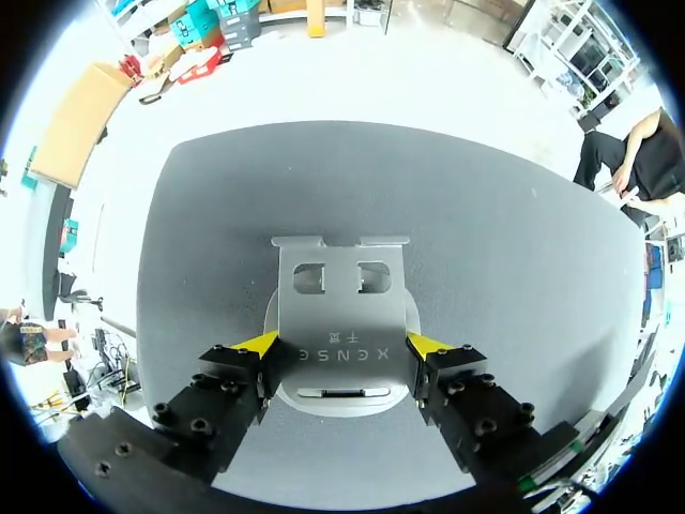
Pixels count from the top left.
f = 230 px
d(the metal phone stand at (343, 312), the spot at (265, 137)) (cm):
17.2
the spot at (407, 109) range from camera (cm):
19.2
the metal phone stand at (343, 312) depth (from camera) (cm):
9.9
the spot at (265, 137) depth (cm):
18.2
depth at the spot at (435, 159) (cm):
18.3
the spot at (166, 362) depth value (cm):
14.7
the spot at (353, 189) ↔ the spot at (435, 159) distance (cm):
8.3
measured distance the spot at (467, 243) to the spot at (407, 109) (cm):
14.5
